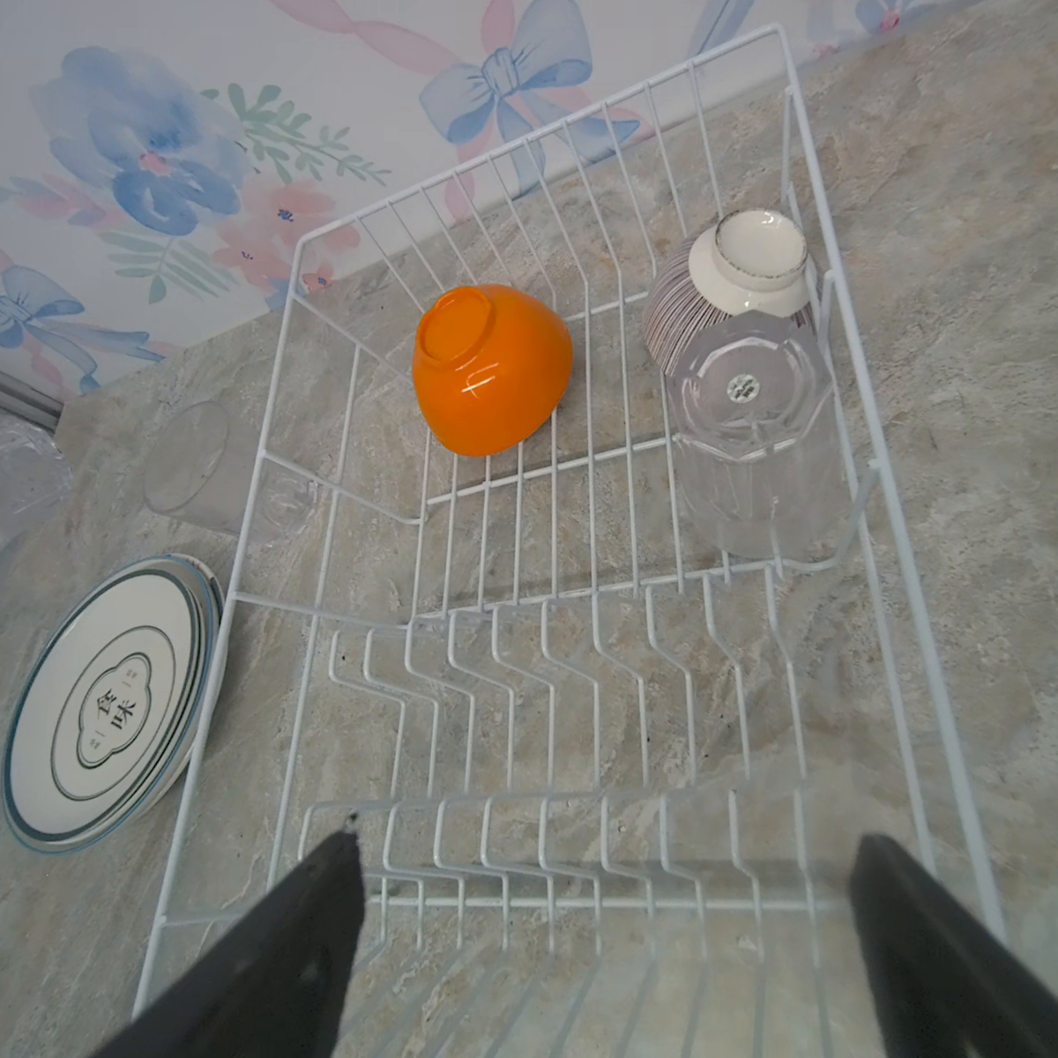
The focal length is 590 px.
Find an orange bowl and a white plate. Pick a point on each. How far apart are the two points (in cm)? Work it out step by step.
Orange bowl: at (496, 358), depth ≈ 36.6 cm
White plate: at (108, 707), depth ≈ 44.3 cm
Offset in the image plane ≈ 37.7 cm
Depth offset = 44.3 - 36.6 = 7.7 cm
Total distance = √(offset in the image plane² + depth offset²) = √(37.7² + 7.7²) = 38.5 cm
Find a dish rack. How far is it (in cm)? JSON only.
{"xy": [608, 725], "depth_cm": 33.4}
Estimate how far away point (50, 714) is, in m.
0.458
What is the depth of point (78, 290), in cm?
60.4
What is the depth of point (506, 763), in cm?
34.8
